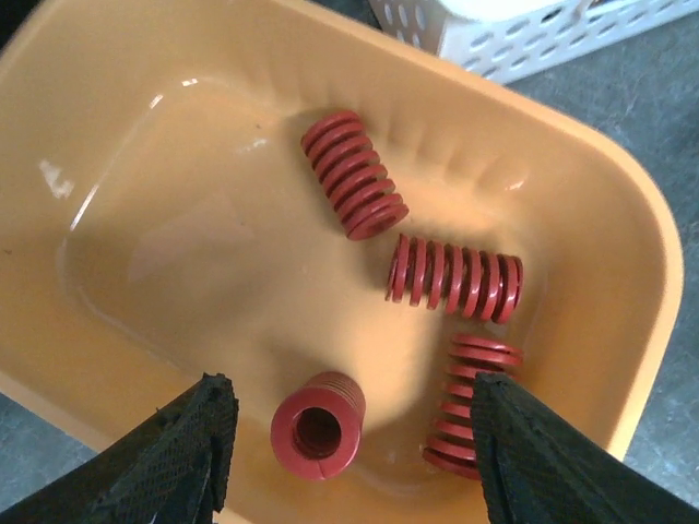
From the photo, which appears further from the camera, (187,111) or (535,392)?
(187,111)

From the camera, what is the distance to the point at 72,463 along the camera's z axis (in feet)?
0.63

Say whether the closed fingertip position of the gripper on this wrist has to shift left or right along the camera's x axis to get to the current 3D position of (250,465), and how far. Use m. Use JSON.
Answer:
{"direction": "left", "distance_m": 0.037}

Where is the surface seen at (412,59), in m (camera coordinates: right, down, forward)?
(0.020, -0.075, 0.152)

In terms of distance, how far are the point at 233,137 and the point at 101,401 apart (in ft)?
0.44

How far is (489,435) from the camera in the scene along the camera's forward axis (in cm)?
8.3

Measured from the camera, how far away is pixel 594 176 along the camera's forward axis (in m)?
0.15

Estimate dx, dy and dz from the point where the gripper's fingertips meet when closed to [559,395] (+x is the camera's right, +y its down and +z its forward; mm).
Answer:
(69, 10, 49)

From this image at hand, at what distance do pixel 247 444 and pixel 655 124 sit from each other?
24.0 cm

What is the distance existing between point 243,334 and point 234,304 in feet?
0.05

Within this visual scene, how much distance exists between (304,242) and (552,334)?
0.373ft

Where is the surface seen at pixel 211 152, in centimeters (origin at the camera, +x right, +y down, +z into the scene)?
(-7.2, -5.7, 21.1)

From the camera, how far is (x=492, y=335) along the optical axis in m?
0.19

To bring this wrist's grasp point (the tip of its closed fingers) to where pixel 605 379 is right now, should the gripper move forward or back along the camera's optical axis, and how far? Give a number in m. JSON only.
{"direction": "forward", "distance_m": 0.035}

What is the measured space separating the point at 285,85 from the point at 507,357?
158mm

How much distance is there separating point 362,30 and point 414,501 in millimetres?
182

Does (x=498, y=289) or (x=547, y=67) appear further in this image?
(x=547, y=67)

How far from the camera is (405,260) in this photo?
0.556 ft

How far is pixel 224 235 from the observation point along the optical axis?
203 mm

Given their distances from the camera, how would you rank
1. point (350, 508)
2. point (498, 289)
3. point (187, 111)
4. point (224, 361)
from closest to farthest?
point (350, 508), point (498, 289), point (224, 361), point (187, 111)

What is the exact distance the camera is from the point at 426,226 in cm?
20.1

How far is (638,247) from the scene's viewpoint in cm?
13.8

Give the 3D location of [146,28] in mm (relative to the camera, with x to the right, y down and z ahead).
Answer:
(-92, -105, 185)

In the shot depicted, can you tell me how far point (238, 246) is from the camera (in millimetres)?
202

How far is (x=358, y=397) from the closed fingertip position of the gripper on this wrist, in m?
0.07

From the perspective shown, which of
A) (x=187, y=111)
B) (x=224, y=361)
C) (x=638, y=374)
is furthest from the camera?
(x=187, y=111)

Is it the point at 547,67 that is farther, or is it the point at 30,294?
the point at 547,67
